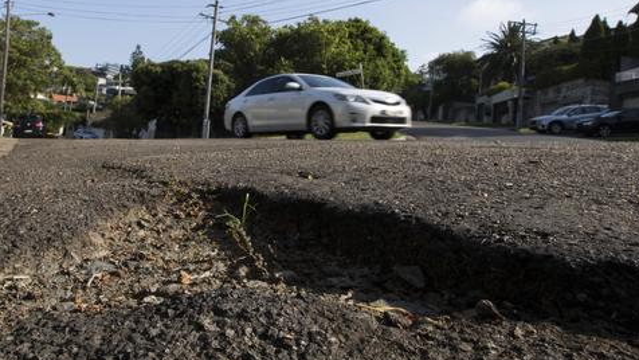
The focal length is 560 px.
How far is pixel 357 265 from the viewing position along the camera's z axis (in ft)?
7.33

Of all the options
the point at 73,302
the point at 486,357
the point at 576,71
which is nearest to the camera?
the point at 486,357

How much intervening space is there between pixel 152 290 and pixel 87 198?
1.30 m

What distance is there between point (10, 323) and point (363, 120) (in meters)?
7.38

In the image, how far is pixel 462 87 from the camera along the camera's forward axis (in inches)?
3045

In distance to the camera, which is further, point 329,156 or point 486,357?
point 329,156

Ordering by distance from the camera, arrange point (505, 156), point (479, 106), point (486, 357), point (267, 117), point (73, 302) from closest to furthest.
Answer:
1. point (486, 357)
2. point (73, 302)
3. point (505, 156)
4. point (267, 117)
5. point (479, 106)

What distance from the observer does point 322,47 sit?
31746 mm

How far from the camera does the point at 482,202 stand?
268 centimetres

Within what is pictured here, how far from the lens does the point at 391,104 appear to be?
9.03 metres

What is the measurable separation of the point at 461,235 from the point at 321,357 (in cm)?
93

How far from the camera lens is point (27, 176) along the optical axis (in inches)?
154

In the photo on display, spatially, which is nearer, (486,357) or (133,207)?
(486,357)

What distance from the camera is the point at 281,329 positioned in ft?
5.00

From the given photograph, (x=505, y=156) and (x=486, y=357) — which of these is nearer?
(x=486, y=357)

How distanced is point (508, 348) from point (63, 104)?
82.0 meters

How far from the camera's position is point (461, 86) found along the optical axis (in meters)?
77.4

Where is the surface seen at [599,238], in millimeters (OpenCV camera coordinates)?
(982, 205, 2040)

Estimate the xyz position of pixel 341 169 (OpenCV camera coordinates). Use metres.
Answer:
(0.15, -0.07, 3.89)

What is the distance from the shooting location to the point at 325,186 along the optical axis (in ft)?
10.5

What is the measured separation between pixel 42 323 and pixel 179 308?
39cm

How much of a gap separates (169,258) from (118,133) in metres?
61.0

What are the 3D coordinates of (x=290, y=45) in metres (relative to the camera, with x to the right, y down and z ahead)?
(-1.71, -7.94, 32.72)
